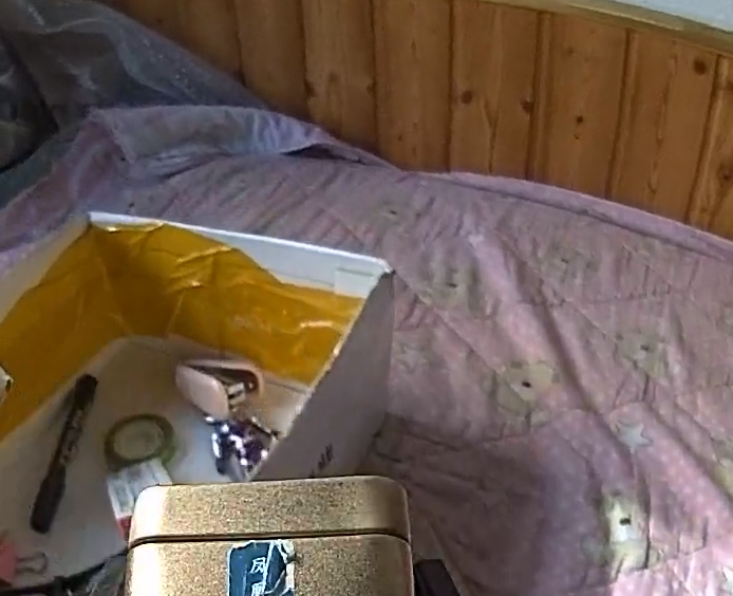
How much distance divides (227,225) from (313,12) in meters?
0.280

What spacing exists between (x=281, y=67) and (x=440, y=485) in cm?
56.8

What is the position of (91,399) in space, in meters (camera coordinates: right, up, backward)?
(-0.198, -0.071, -0.437)

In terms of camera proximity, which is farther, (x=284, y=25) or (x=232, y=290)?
(x=284, y=25)

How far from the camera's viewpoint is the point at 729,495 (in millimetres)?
375

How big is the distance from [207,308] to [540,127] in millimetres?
419

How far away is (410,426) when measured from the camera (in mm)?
428

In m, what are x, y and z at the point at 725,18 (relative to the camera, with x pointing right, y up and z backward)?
(0.347, 0.277, -0.515)

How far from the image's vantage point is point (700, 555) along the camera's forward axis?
341 millimetres

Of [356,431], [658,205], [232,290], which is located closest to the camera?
[356,431]

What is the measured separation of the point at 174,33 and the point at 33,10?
196 millimetres

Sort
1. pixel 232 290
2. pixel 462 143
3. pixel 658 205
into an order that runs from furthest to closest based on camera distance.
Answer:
pixel 462 143, pixel 658 205, pixel 232 290

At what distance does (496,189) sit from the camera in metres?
0.708

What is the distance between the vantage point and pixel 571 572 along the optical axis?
33.4 centimetres

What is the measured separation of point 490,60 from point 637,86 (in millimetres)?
154

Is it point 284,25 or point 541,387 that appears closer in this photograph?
point 541,387

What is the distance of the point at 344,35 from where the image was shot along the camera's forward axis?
70.7 centimetres

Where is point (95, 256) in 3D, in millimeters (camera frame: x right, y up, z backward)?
(-190, 34, -434)

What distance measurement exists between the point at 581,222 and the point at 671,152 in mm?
125

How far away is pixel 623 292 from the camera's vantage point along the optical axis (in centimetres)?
56.2

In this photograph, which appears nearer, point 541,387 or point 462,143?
point 541,387

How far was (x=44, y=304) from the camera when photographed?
1.306 ft

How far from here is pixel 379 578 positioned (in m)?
0.086
